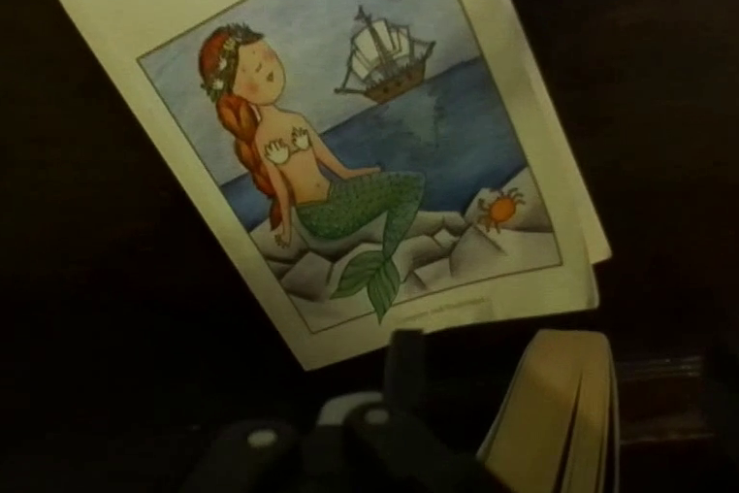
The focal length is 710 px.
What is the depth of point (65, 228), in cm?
27.4
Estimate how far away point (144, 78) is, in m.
0.236
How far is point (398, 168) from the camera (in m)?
0.232
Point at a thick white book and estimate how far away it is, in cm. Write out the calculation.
Location: (314, 54)
Edges: (172, 170), (521, 29)
Size in pixels = sqrt((521 - 172)^2 + (170 - 29)^2) = 376 px
Real size ≈ 12.8 cm
Depth = focal length * real size / size in pixels = 710 * 12.8 / 376 = 24.2 cm
